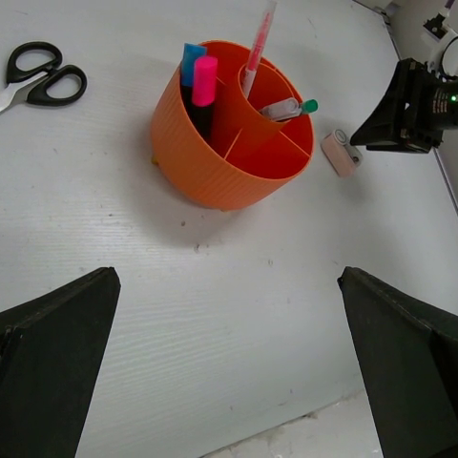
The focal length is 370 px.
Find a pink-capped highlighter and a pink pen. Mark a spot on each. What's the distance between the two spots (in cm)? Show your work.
Pink-capped highlighter: pixel (206, 66), depth ≈ 29.1 cm
Pink pen: pixel (267, 16), depth ≈ 29.4 cm
Gap across the image ≈ 6.3 cm
Depth gap = 29.4 - 29.1 = 0.3 cm
Straight-line distance = sqrt(gap across the image^2 + depth gap^2) = sqrt(6.3^2 + 0.3^2) = 6.3 cm
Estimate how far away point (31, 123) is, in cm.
32.3
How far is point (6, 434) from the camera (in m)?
0.080
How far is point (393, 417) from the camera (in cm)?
10.1
